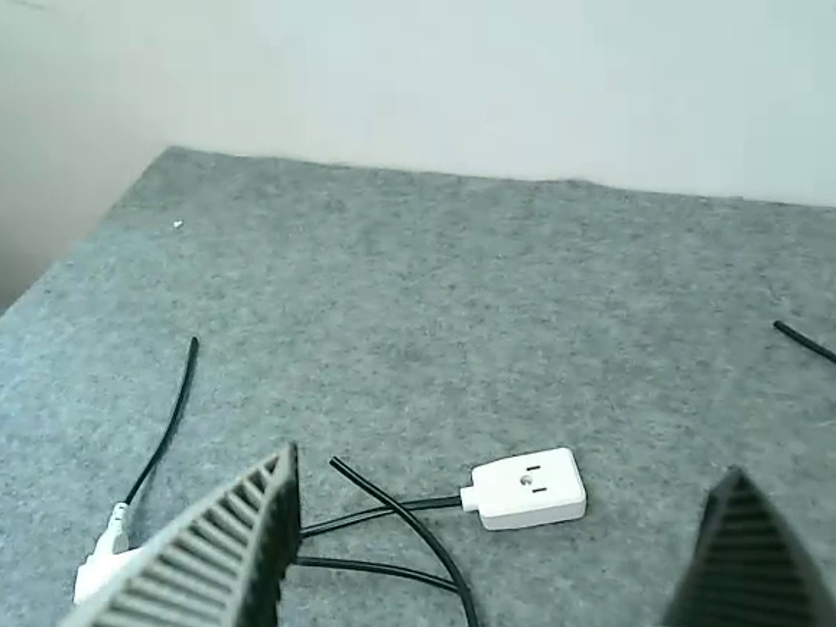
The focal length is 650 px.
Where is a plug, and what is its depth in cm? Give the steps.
Pixel: (533, 490)
Edge pixels: (463, 502), (581, 481)
Span in pixels = √((581 - 463)² + (502 - 481)²) = 120 px
Real span ≈ 5.6 cm
Depth = focal length × real span / span in pixels = 650 × 5.6 / 120 = 30.3 cm
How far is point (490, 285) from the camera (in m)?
0.436
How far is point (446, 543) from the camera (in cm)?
31.8
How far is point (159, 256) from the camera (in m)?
0.502
